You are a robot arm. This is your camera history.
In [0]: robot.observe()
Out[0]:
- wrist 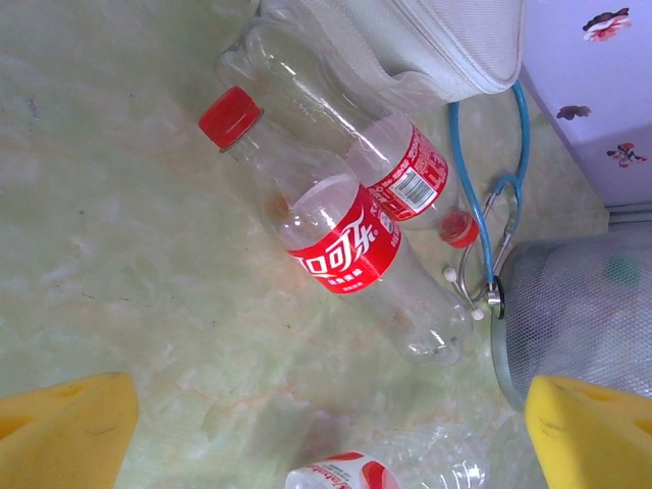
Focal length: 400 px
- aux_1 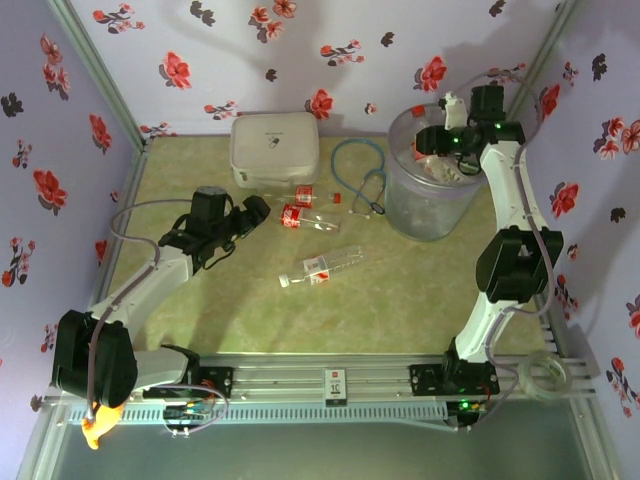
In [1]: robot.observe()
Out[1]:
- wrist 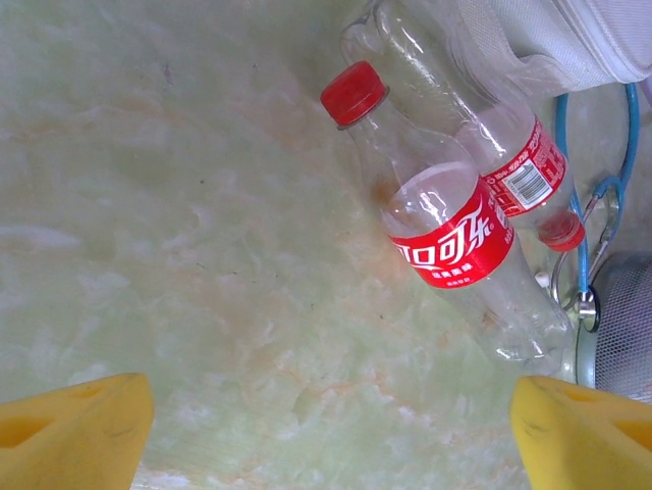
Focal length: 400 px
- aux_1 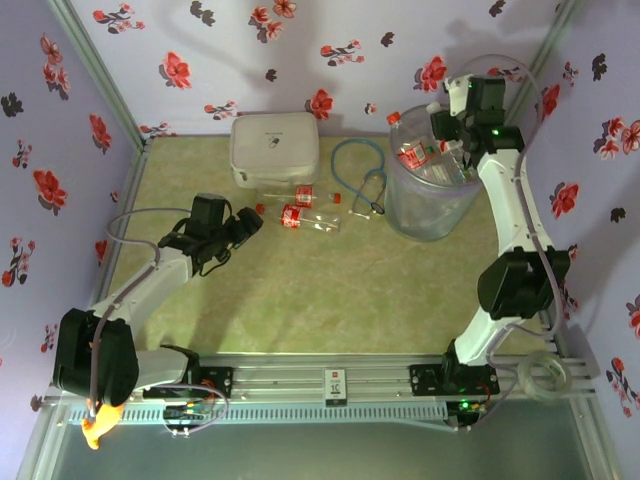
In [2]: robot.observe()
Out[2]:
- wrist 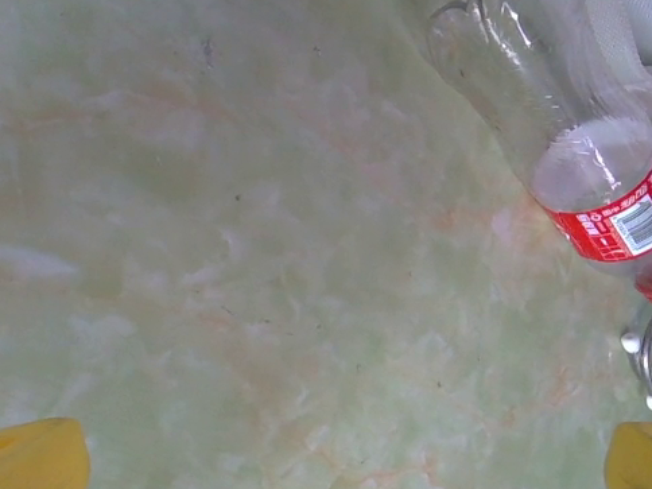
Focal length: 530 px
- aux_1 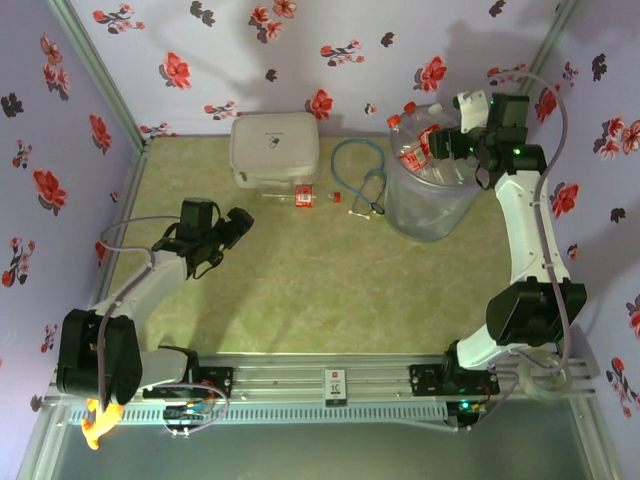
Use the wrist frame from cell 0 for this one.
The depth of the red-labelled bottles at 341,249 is 22.4 cm.
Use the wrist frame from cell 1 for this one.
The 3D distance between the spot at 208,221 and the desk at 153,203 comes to 2.6 cm.
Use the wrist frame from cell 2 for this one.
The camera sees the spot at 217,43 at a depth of 18.1 cm.
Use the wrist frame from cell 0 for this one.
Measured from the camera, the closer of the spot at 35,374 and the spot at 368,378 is the spot at 35,374.
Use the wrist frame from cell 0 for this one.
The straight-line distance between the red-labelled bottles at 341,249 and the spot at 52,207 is 14.2 cm.
